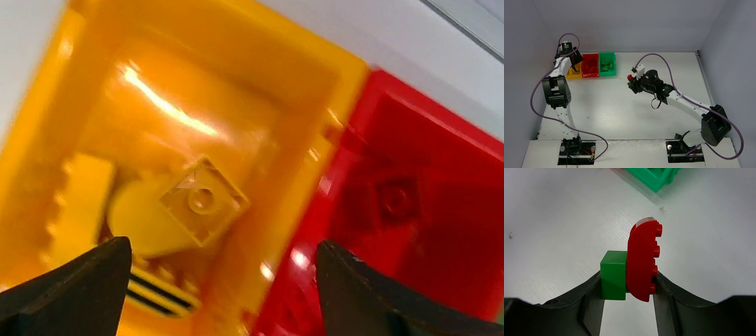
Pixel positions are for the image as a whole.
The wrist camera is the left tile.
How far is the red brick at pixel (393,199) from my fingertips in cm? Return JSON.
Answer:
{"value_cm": 11.8}
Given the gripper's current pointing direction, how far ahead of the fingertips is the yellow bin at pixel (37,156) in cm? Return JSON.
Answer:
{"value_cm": 3.6}
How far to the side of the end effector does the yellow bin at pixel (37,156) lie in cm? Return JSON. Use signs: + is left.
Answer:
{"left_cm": 7.7}
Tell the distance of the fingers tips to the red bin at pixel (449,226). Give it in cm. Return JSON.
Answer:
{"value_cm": 16.0}
